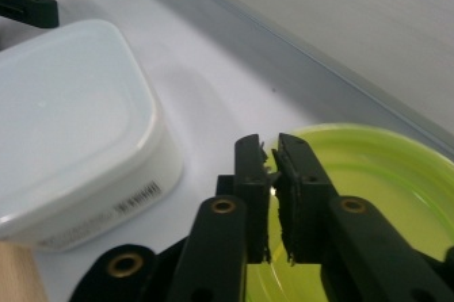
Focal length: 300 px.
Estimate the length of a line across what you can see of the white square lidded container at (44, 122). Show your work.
Actual size ≈ 12.6 cm
Edge pixels: (6, 49), (87, 240)
Size in the image = √((87 - 6)² + (240 - 49)²) = 207 px
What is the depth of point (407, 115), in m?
0.19
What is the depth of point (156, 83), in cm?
24.8
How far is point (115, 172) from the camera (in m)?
0.14
